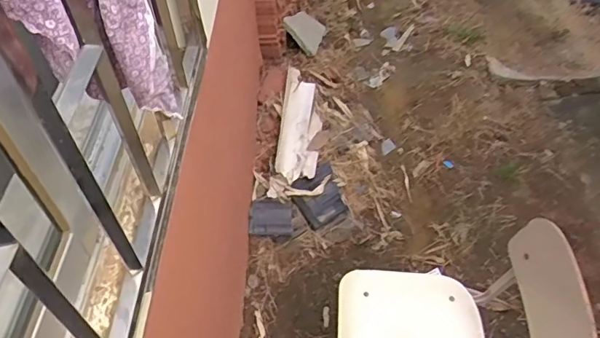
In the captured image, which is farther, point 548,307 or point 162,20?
point 548,307

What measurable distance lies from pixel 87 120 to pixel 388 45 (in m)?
1.94

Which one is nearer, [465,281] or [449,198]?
[465,281]

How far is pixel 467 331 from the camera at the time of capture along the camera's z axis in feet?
4.14

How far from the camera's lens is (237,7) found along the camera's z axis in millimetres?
1893

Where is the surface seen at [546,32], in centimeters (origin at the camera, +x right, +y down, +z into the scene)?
(119.1, -66.0, 240.4)

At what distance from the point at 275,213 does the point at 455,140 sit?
0.86 metres

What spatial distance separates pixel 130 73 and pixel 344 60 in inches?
80.62

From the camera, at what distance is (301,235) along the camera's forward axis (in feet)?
6.11

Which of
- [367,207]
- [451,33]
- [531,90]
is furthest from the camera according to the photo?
[451,33]

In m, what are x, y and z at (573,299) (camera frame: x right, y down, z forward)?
(0.589, 0.281, 1.071)

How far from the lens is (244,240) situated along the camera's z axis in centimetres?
180.6

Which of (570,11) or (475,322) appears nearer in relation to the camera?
(475,322)

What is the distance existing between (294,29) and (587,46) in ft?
4.38

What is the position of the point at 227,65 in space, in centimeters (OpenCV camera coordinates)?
(-27.1, -38.5, 185.9)

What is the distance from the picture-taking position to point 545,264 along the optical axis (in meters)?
1.11

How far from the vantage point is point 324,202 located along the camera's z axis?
1.92 meters

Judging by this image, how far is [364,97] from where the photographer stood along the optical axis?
7.780 feet

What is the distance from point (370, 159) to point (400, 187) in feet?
0.54

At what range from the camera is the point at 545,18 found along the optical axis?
2438 mm

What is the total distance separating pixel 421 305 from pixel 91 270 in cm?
87.1

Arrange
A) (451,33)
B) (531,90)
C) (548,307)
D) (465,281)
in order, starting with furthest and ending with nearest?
(451,33) → (531,90) → (465,281) → (548,307)

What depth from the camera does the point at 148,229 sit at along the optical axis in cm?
77.6
